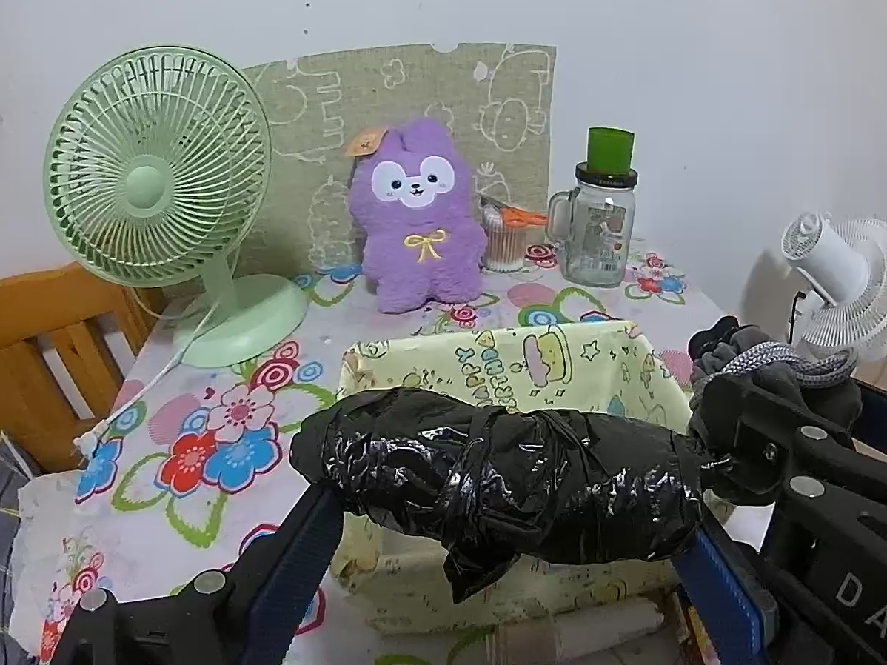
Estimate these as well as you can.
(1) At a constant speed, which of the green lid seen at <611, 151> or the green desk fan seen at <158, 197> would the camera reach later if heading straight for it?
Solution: the green lid
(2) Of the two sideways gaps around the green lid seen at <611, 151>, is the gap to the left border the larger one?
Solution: yes
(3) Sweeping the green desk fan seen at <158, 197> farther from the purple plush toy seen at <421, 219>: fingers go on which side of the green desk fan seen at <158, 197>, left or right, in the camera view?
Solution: right
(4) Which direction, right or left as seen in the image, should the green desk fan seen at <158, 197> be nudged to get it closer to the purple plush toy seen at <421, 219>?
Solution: right
